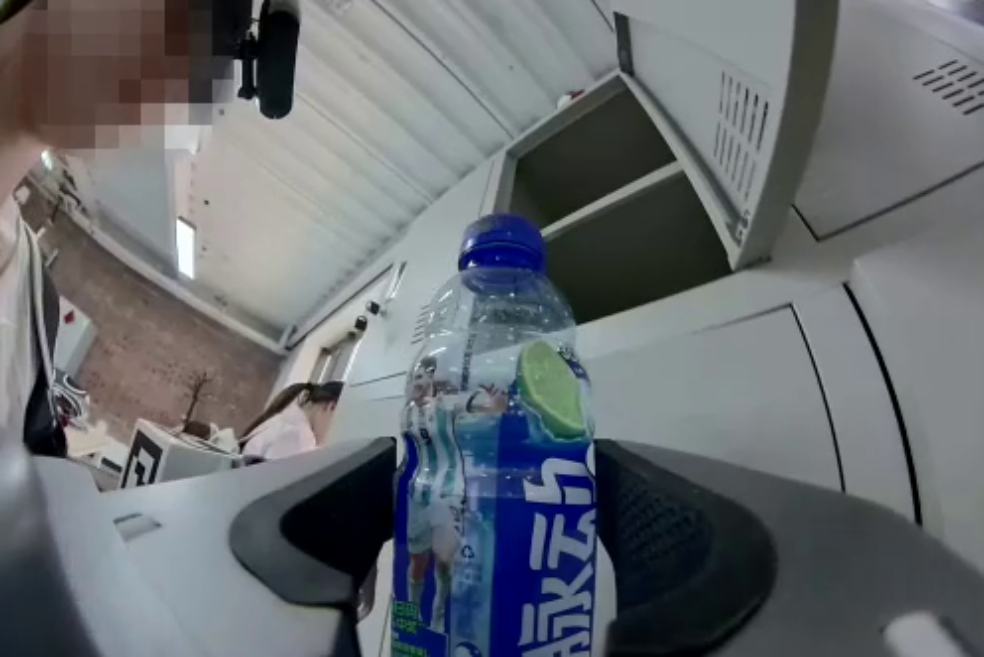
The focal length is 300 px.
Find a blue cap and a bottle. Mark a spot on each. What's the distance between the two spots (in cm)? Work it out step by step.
Blue cap: pixel (500, 239), depth ≈ 11.1 cm
Bottle: pixel (496, 475), depth ≈ 6.9 cm
Offset in the image plane ≈ 6.6 cm
Depth offset = 11.1 − 6.9 = 4.2 cm
Straight-line distance = √(offset in the image plane² + depth offset²) = √(6.6² + 4.2²) = 7.8 cm
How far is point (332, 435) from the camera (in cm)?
41.6
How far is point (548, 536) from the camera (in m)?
0.06
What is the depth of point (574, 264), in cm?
43.7
